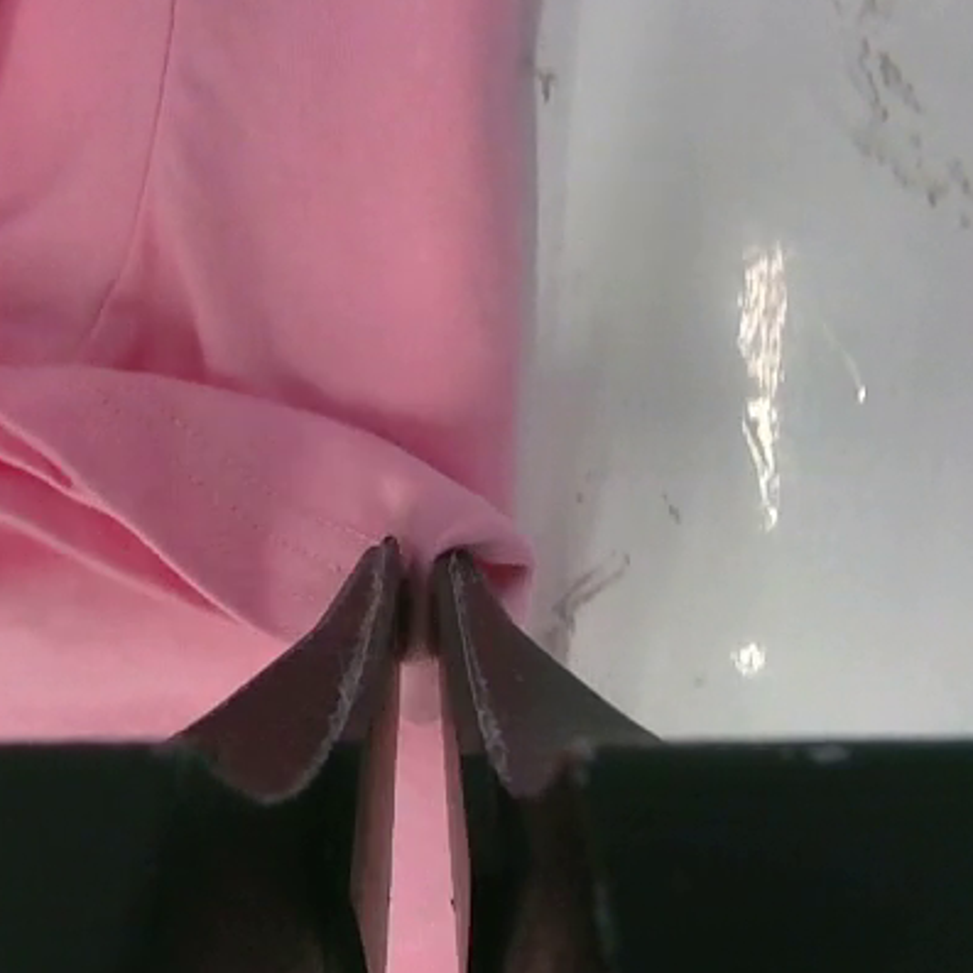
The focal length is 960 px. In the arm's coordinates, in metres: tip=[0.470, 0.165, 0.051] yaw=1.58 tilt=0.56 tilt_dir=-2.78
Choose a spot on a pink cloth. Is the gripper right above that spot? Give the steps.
Pink cloth: pixel (87, 180)
Going straight down, the gripper lands at: (416, 572)
Gap right in the image: about -0.061 m
Gap up in the image: about 0.057 m
Image right, in the arm's axes = (cos(yaw), sin(yaw)) = (cos(1.58), sin(1.58)) = (-0.009, 1.000)
Image up, in the arm's axes = (-sin(yaw), cos(yaw)) = (-1.000, -0.009)
Move = gap right * image right + gap up * image up = -0.061 * (-0.009, 1.000) + 0.057 * (-1.000, -0.009) = (-0.056, -0.062) m
New position = tip + move = (0.470, 0.165) + (-0.056, -0.062) = (0.414, 0.103) m
Length of the move = sqrt((-0.056)^2 + (-0.062)^2) = 0.084 m
Lined up (within 0.02 m)? 0.084 >= 0.02, so no
